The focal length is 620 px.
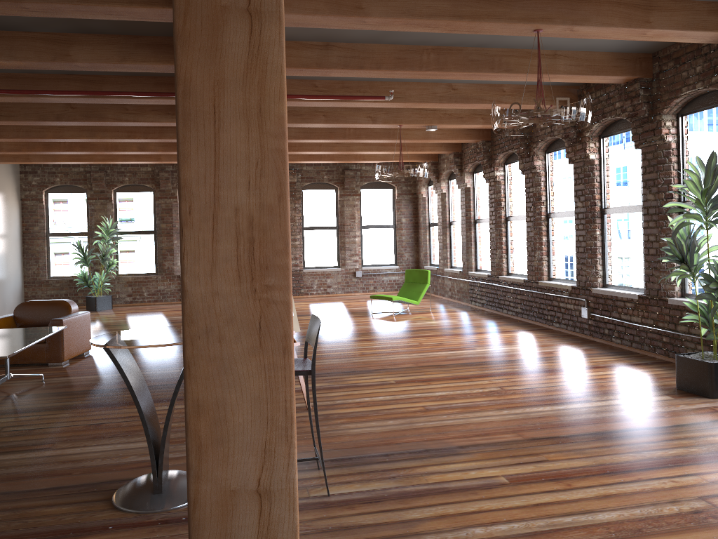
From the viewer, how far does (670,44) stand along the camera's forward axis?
21.5ft

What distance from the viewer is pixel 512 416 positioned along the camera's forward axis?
491cm

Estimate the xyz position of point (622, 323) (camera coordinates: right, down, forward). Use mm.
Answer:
(3233, 1009, 7608)

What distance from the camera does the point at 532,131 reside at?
5.56 meters

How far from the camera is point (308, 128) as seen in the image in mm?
10528

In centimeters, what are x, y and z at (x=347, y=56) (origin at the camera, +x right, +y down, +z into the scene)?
(-12, -184, 619)

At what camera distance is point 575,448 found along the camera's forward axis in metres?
4.16

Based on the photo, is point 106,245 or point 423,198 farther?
point 423,198

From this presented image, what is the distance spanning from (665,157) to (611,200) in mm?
1307

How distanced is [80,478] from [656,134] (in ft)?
21.0

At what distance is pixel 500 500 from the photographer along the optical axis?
3.38m

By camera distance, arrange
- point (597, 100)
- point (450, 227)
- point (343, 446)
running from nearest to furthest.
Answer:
1. point (343, 446)
2. point (597, 100)
3. point (450, 227)

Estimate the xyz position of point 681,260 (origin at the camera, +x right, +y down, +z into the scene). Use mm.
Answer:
(2810, 174, 5417)

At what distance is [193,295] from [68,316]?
6.97 m

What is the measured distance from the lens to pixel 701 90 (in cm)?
629

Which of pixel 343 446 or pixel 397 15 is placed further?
pixel 397 15

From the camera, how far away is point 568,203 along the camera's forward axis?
9.13 metres

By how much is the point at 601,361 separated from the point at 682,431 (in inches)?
96.5

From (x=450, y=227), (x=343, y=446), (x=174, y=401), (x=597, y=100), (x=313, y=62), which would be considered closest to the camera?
(x=174, y=401)

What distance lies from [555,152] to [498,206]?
1936mm

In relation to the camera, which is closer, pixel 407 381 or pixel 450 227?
pixel 407 381

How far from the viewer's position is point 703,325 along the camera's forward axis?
629 cm

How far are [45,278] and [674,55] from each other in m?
13.3
